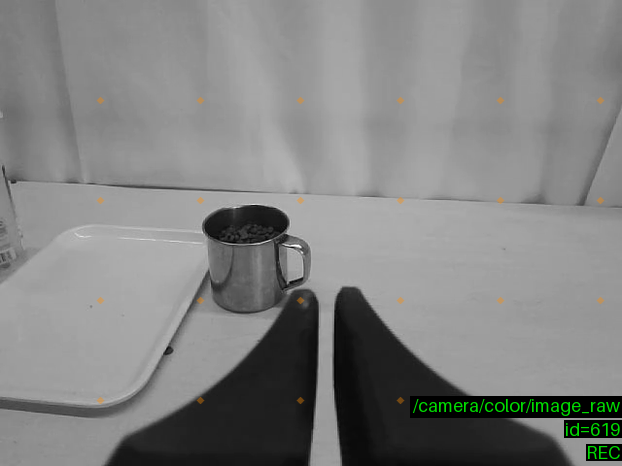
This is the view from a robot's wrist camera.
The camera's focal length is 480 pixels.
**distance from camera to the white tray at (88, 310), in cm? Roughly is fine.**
about 47 centimeters

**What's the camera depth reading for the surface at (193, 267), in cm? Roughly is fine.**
about 54 centimeters

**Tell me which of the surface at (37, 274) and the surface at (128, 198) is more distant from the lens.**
the surface at (128, 198)

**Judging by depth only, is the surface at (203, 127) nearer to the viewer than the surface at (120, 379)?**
nope

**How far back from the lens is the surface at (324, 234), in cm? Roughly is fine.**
about 62 centimeters

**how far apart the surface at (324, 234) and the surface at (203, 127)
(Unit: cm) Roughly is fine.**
about 25 centimeters

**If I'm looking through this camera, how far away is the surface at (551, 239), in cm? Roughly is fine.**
about 61 centimeters

